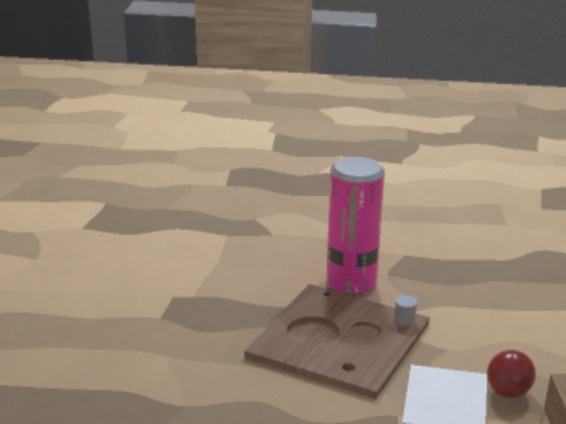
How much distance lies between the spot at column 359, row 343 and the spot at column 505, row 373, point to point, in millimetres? 145
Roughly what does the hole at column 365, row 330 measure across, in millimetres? 30
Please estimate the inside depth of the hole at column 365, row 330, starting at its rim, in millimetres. 3
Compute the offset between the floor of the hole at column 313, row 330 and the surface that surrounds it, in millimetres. 6
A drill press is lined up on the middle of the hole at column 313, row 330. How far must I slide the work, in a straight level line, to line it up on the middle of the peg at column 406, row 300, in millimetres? 92
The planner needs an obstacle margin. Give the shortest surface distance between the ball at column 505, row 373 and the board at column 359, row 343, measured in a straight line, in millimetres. 80
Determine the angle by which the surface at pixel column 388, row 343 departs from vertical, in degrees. 90
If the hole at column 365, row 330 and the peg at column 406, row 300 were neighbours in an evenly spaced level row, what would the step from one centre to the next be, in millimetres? 44
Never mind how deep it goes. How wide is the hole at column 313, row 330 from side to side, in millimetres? 50
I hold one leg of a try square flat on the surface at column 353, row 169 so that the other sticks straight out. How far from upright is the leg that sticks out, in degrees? 2
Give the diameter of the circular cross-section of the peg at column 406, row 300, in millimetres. 21
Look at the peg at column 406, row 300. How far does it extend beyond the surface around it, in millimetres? 22
